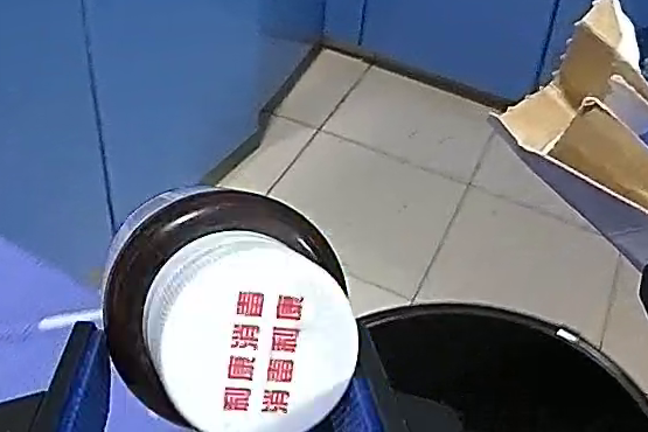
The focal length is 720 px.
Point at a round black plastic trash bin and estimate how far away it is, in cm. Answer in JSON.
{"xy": [542, 403], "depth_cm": 35.5}
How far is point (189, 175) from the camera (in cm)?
114.8
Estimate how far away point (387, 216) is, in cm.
115.6
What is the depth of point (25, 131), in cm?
77.0
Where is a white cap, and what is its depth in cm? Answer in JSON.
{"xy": [250, 334], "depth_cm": 9.8}
